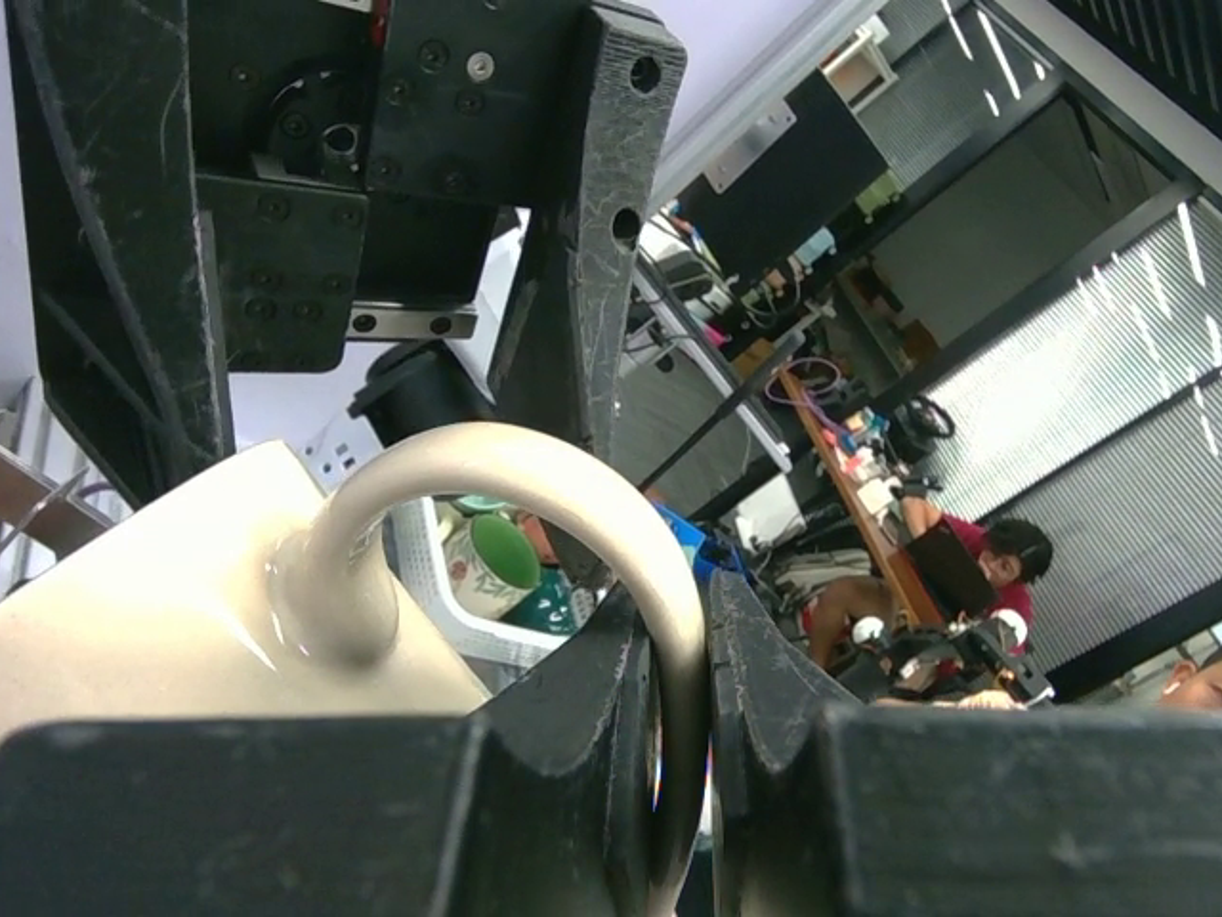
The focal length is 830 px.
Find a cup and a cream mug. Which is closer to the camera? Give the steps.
Cup: at (493, 568), depth ≈ 87.7 cm
Cream mug: at (230, 612), depth ≈ 10.3 cm
Depths: 10.3 < 87.7
Closer to the camera: cream mug
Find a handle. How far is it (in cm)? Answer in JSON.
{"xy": [493, 459], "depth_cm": 10.2}
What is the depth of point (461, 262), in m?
0.218
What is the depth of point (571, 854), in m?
0.048
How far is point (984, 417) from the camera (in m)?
4.107
